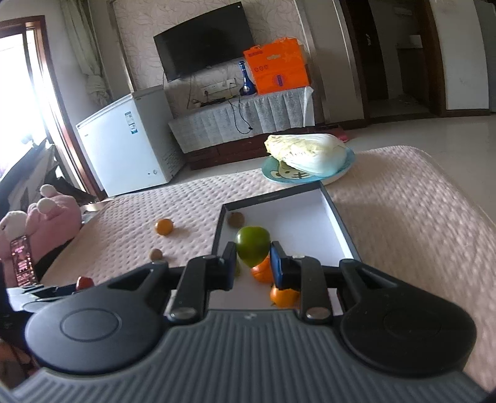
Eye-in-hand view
Would the green apple need a longer hook than the kiwi to pull it in to the camera? Format: JSON

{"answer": "no"}

To touch the kiwi, would the camera have to travel farther than the green apple is from it? Format: JSON

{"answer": "yes"}

